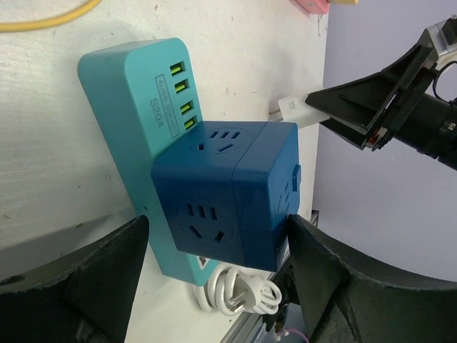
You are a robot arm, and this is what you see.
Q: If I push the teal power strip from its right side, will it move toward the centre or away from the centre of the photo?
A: Away from the centre
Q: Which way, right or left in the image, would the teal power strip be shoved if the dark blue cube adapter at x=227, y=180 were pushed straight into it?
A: Left
